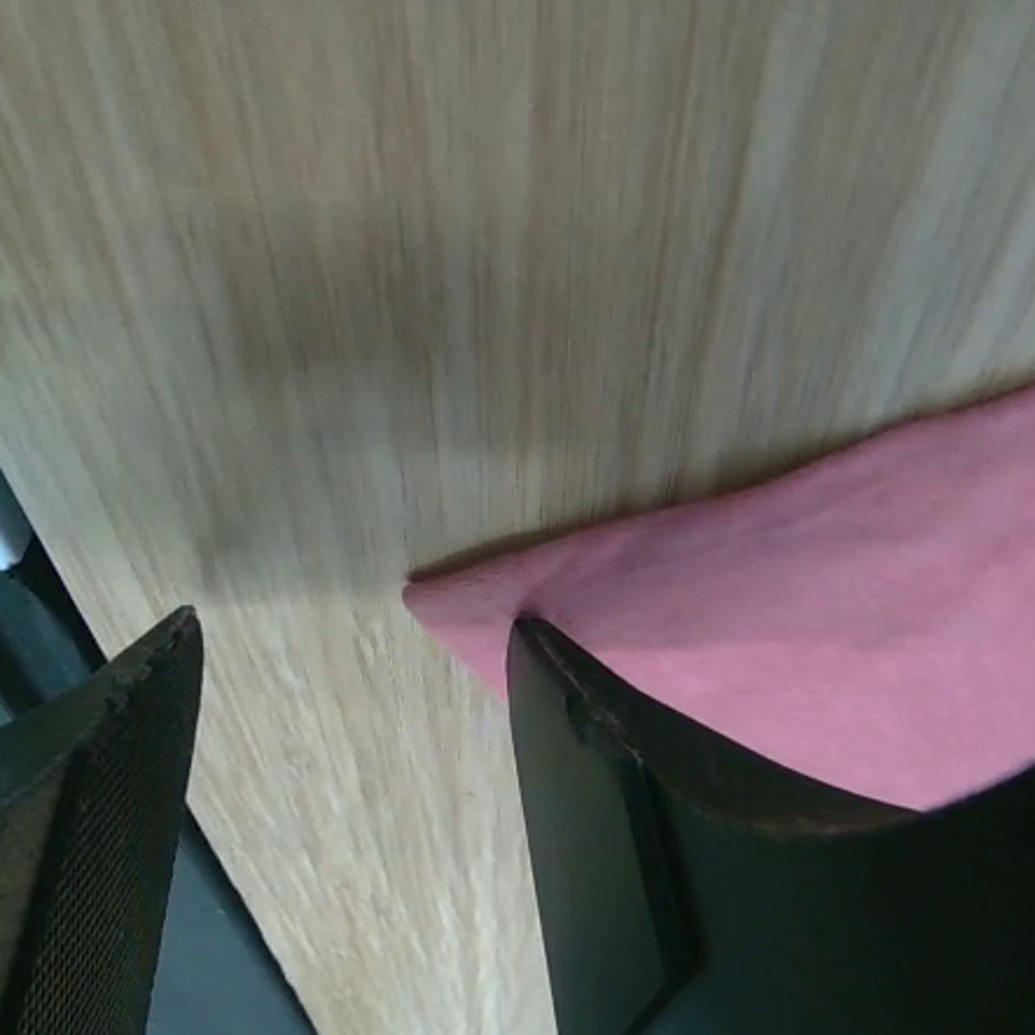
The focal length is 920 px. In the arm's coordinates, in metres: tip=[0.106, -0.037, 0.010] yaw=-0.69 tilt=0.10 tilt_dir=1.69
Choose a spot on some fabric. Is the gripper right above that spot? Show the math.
Fabric: pixel (895, 617)
Where the gripper would land: (363, 613)
Offset right in the picture ≈ 0.083 m
Offset up in the picture ≈ 0.010 m
Picture right, in the arm's axes = (cos(yaw), sin(yaw)) = (cos(-0.69), sin(-0.69)) = (0.771, -0.637)
Picture up, in the arm's axes = (-sin(yaw), cos(yaw)) = (0.637, 0.771)
Move = offset right · picture right + offset up · picture up = 0.083 · (0.771, -0.637) + 0.010 · (0.637, 0.771) = (0.070, -0.045) m
Target = tip + move = (0.106, -0.037) + (0.070, -0.045) = (0.176, -0.082) m
Length of the move = √(0.070² + (-0.045)²) = 0.083 m
Lined up (within 0.02 m)? 0.083 ≥ 0.02, so no
